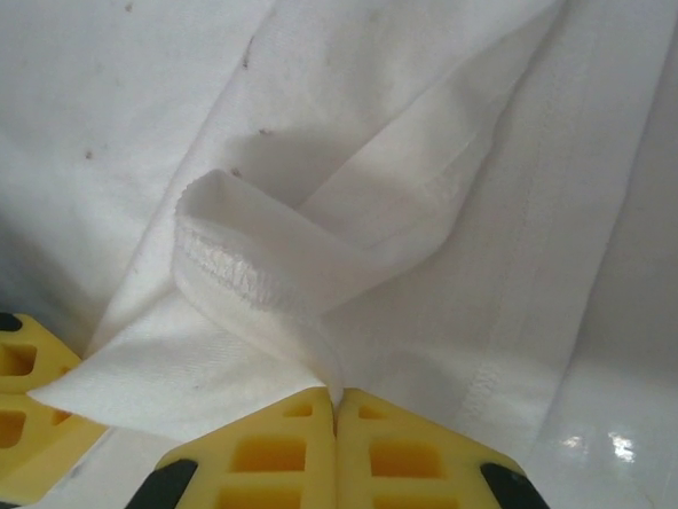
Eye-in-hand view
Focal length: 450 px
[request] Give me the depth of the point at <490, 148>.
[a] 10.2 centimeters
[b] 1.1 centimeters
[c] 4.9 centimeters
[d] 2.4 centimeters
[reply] a
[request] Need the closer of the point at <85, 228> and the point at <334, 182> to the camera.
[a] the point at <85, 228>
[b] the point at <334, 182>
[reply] b
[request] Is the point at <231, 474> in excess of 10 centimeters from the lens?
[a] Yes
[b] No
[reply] b
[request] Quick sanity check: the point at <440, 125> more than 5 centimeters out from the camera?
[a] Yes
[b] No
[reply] a
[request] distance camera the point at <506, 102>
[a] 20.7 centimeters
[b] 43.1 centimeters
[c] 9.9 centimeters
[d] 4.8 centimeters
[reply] c
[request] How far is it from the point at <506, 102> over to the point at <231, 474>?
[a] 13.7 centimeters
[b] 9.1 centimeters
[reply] b
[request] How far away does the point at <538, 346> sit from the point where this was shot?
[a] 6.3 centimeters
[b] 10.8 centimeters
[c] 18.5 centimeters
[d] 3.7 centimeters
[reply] b
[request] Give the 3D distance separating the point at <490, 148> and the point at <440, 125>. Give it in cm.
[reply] 1.3 centimeters
